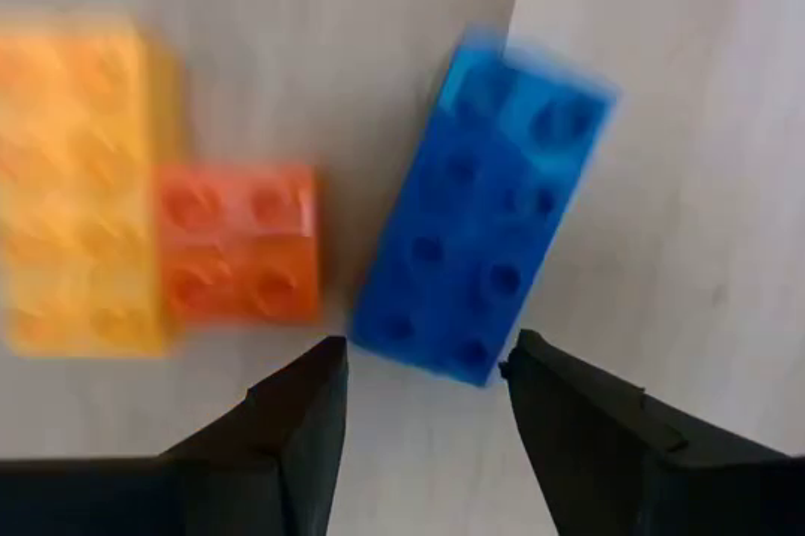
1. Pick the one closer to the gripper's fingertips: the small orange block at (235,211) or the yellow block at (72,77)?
The small orange block.
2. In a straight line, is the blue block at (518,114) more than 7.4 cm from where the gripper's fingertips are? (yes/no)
No.
